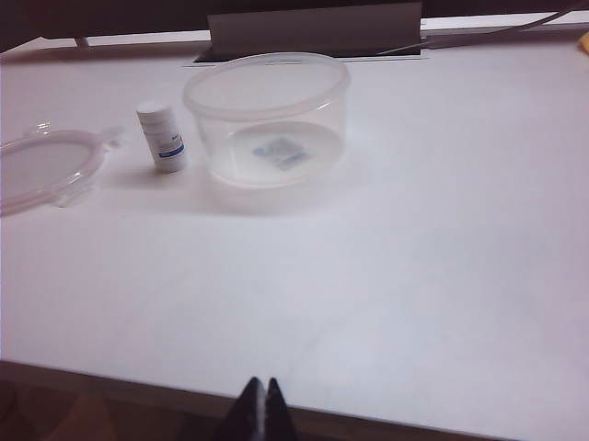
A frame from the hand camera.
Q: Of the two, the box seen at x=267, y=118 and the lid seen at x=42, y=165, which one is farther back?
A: The lid.
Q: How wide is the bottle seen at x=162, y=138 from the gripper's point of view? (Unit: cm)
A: 3.0 centimetres.
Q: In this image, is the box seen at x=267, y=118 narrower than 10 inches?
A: Yes.
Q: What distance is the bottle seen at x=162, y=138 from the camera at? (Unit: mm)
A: 377 millimetres.
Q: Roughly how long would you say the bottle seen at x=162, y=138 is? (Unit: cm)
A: 6.8 centimetres.
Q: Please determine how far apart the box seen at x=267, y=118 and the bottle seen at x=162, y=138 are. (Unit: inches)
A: 4.4 inches.
